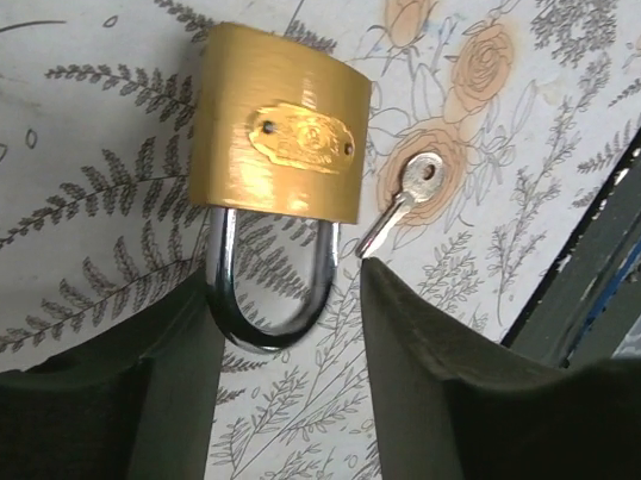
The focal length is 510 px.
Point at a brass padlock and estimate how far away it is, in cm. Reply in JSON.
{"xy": [281, 110], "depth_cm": 11.1}
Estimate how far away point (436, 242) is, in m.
0.198
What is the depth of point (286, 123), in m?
0.112
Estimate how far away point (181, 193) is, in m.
0.136
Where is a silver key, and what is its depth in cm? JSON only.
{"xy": [422, 179], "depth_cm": 17.7}
